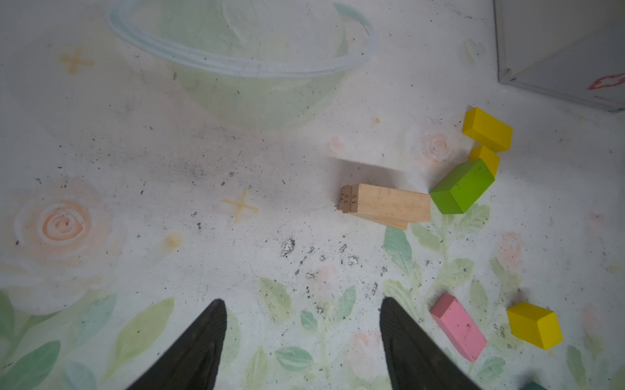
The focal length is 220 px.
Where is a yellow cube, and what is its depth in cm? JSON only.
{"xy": [534, 325], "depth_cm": 24.0}
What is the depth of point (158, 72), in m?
0.208
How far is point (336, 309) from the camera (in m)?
0.219
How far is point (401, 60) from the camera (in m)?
0.276
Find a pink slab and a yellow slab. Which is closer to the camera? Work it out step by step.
Pink slab: pixel (448, 312), depth ≈ 23.1 cm
Yellow slab: pixel (482, 127), depth ≈ 27.4 cm
Compare the depths: 23.1 < 27.4
Closer to the camera: pink slab
